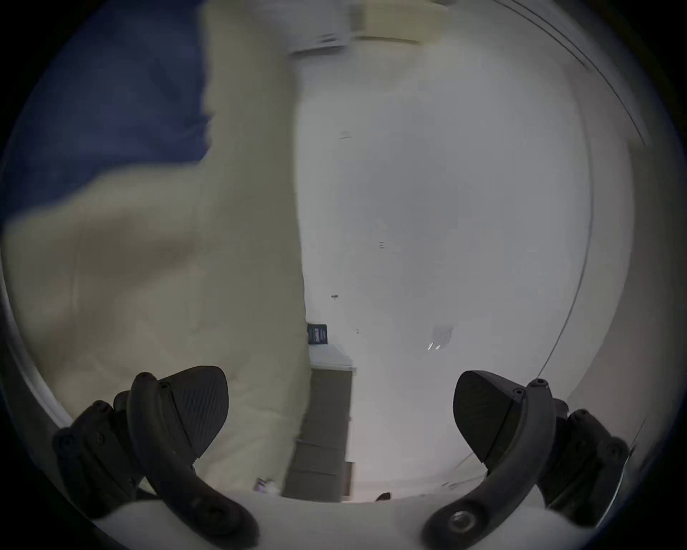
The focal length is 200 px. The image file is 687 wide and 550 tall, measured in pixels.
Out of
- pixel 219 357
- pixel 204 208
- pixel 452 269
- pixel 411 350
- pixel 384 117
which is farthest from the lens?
pixel 411 350

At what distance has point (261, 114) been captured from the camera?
1.653 feet

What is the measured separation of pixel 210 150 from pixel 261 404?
0.73 m

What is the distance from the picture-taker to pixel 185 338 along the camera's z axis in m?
0.28

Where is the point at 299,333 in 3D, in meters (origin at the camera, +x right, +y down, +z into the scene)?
(-0.251, 0.320, 1.092)

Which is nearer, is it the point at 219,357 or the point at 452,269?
the point at 219,357

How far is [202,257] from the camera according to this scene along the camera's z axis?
0.34 meters

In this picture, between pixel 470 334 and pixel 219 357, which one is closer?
pixel 219 357

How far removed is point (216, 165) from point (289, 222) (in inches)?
23.71

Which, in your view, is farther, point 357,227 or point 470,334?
point 470,334

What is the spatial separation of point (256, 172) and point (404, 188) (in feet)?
2.62

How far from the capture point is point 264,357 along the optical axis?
0.62 m

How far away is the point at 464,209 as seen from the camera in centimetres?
104.5

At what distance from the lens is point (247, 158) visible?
18.69 inches

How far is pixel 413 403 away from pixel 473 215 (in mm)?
1690

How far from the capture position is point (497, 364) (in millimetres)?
1424

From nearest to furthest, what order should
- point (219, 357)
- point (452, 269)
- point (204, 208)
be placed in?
point (204, 208) < point (219, 357) < point (452, 269)

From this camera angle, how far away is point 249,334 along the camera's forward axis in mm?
526

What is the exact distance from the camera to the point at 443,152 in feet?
3.07

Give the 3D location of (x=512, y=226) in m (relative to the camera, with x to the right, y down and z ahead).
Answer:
(1.152, -0.341, 1.049)

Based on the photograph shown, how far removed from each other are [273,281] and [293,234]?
36.9 cm

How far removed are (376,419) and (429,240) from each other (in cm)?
173.3

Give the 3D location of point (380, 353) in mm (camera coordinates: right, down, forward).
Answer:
(272, 581, 1430)
